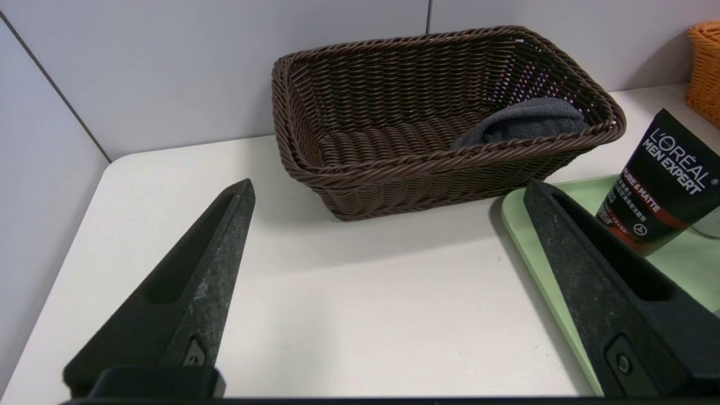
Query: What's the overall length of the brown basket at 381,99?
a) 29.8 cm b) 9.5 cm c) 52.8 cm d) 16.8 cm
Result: a
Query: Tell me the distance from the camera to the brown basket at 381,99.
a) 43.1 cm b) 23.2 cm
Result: a
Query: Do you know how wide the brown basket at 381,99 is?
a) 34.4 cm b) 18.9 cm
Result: b
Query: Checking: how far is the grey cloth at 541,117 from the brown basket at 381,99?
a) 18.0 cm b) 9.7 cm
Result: a
